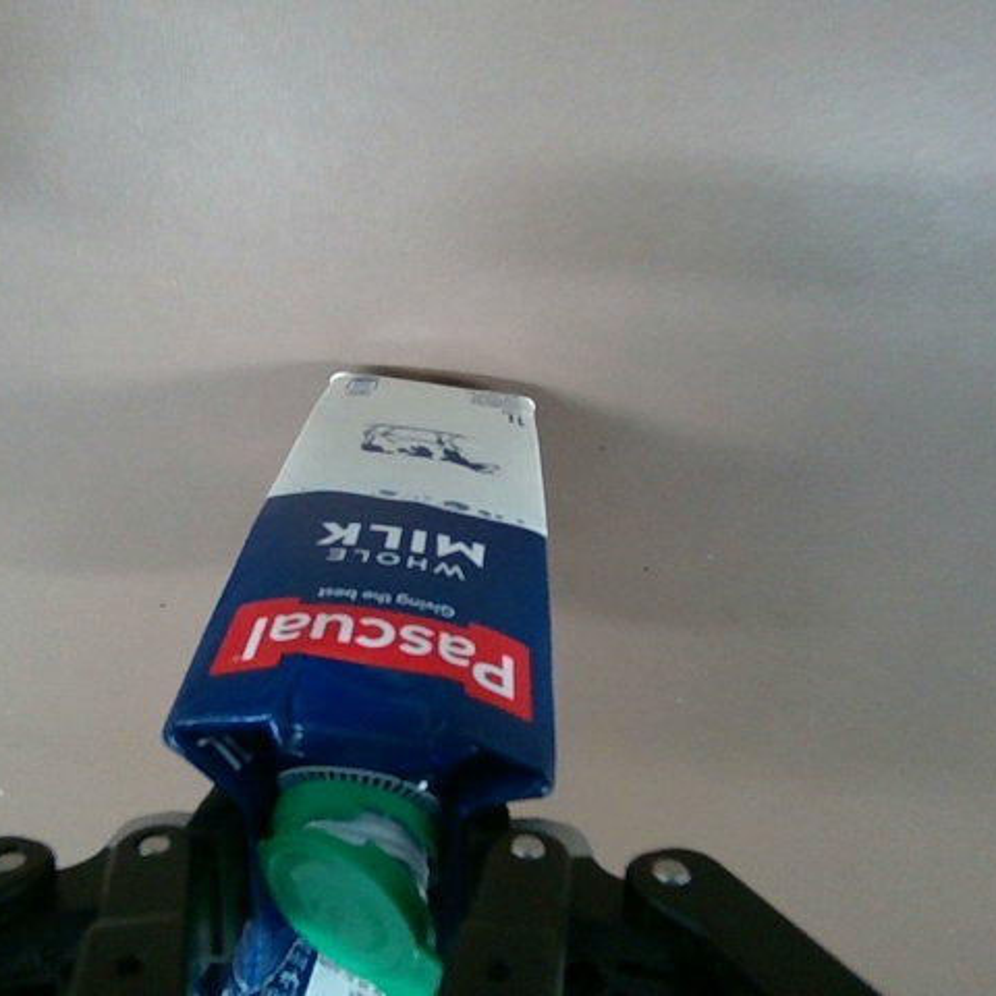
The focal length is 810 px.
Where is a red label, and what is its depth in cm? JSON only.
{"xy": [480, 658], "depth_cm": 14.1}
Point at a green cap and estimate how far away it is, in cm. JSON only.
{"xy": [351, 897], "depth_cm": 11.9}
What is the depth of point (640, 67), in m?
0.27
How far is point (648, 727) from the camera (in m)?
0.37
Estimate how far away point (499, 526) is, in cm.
18.4
